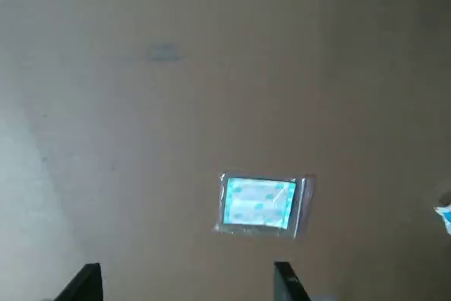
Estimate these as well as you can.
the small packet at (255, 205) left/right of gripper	right
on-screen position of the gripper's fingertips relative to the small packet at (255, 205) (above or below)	below
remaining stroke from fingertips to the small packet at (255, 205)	249 mm
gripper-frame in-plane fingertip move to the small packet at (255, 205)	right: 75 mm / down: 35 mm
